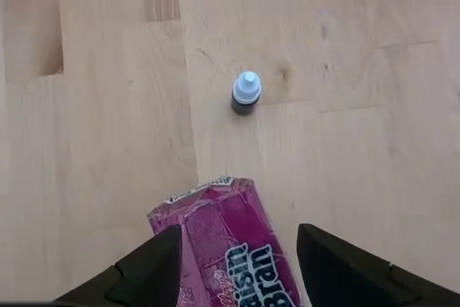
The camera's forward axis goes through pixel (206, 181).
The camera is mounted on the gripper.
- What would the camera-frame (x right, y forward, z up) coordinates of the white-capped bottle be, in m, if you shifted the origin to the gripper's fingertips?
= [0.013, 0.097, 0.076]
